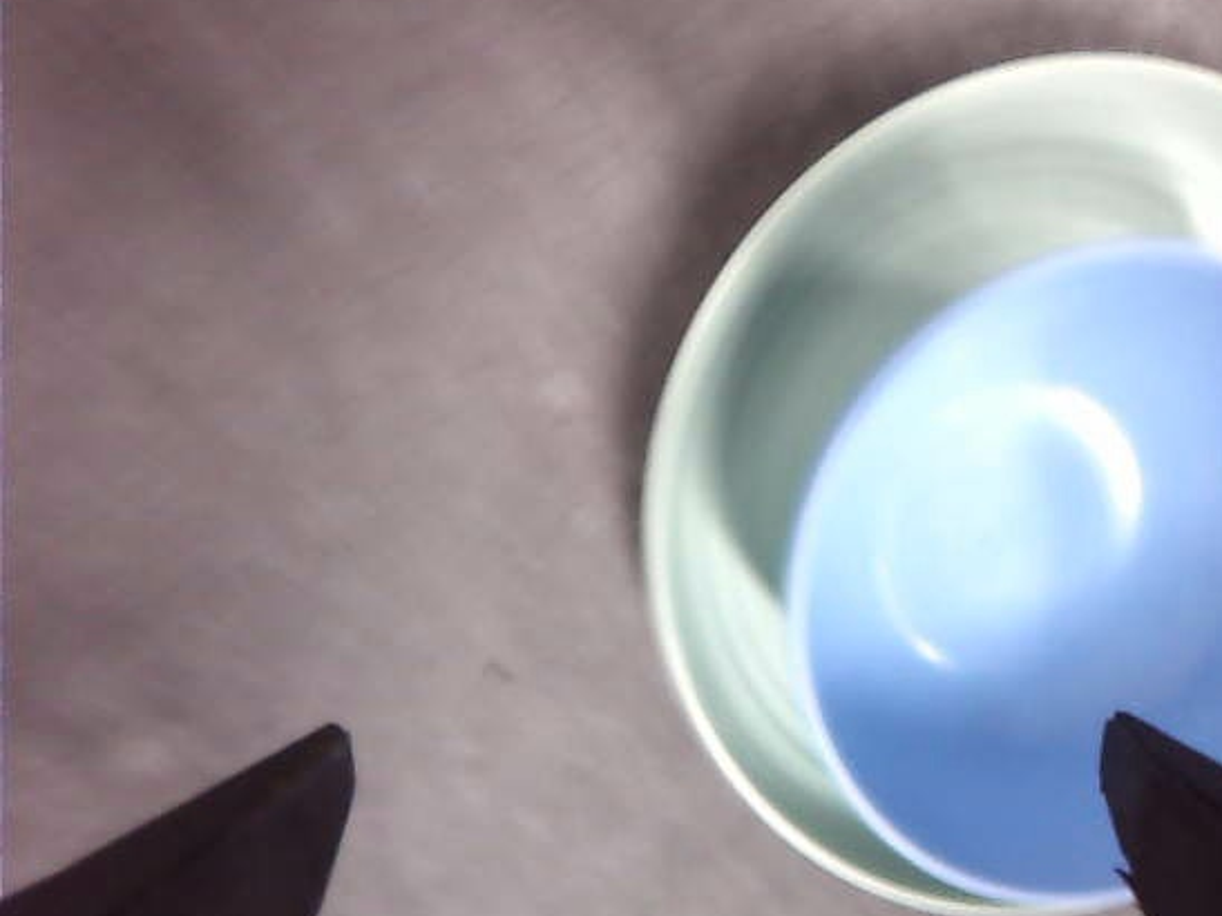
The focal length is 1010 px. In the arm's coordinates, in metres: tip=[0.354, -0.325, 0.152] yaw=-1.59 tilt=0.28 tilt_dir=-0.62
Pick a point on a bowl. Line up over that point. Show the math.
Bowl: pixel (1095, 573)
Going straight down, the gripper lands at: (663, 581)
Error right in the image ≈ 0.112 m
Error up in the image ≈ -0.006 m
Image right, in the arm's axes = (cos(yaw), sin(yaw)) = (cos(-1.59), sin(-1.59)) = (-0.019, -1.000)
Image up, in the arm's axes = (-sin(yaw), cos(yaw)) = (1.000, -0.019)
Move = error right * image right + error up * image up = 0.112 * (-0.019, -1.000) + (-0.006) * (1.000, -0.019) = (-0.008, -0.112) m
New position = tip + move = (0.354, -0.325) + (-0.008, -0.112) = (0.346, -0.437) m
Length of the move = sqrt((-0.008)^2 + (-0.112)^2) = 0.112 m
Already lined up (within 0.02 m)? 0.112 >= 0.02, so no
